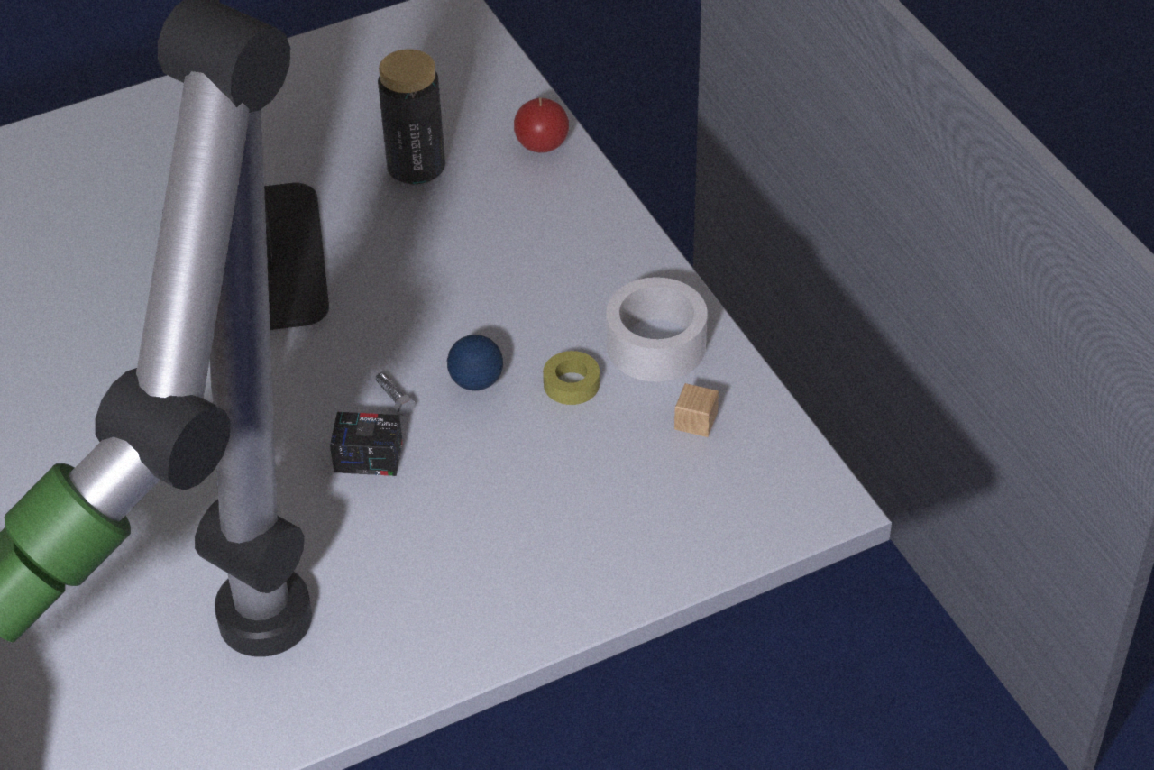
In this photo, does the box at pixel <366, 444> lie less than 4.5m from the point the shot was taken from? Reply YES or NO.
YES
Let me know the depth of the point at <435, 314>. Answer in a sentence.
In this image, the depth of the point at <435, 314> is roughly 2.24m.
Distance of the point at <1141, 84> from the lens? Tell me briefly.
From the lens, the point at <1141, 84> is about 3.54m away.
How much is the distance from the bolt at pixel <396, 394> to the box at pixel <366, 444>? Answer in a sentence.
Taking depth into account, the bolt at pixel <396, 394> and the box at pixel <366, 444> are 0.10m apart.
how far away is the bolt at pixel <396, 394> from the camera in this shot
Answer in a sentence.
Relative to the camera, the bolt at pixel <396, 394> sits at a depth of 2.14m.
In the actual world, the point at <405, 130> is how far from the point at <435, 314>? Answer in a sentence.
The Euclidean distance from the point at <405, 130> to the point at <435, 314> measures 0.22m.
